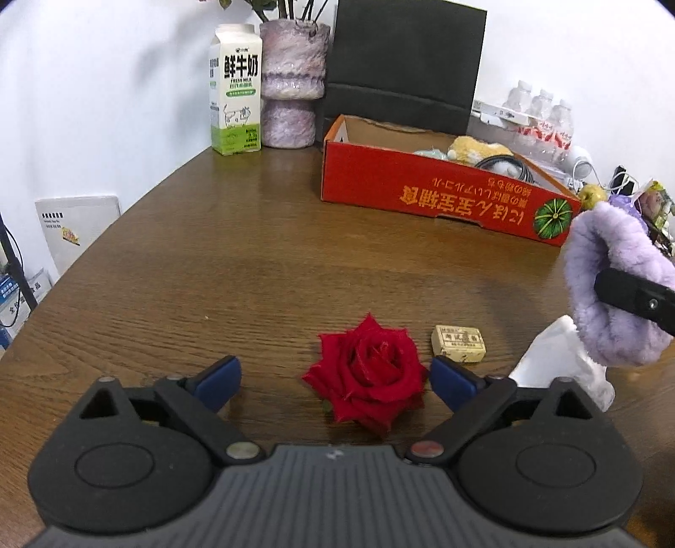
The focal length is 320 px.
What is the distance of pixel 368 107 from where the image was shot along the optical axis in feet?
1.549

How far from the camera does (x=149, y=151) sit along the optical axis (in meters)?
0.616

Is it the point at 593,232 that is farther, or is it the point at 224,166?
the point at 224,166

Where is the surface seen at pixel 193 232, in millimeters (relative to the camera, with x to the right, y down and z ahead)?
(-133, -46, 270)

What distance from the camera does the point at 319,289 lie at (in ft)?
0.731

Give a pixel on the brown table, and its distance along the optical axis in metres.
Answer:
(253,261), 0.242 metres

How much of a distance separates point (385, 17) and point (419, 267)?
43.5 centimetres

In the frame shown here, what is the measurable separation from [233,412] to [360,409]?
6.3cm

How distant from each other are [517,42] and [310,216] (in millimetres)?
622

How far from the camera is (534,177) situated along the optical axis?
410 mm

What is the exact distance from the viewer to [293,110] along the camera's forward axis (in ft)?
1.575

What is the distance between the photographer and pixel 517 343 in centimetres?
19.6

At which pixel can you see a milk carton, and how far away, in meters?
(235, 91), 0.415 meters

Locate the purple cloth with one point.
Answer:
[627,339]

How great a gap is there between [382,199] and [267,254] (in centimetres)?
14.9

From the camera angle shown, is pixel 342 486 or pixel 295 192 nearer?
pixel 342 486

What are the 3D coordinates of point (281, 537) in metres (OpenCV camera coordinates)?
(-0.008, 0.039, 0.035)

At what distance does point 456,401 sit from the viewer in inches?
4.36

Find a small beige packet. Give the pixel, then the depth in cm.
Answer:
[459, 344], 17.6 cm

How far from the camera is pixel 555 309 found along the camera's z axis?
0.232 metres

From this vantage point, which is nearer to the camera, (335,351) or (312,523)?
(312,523)
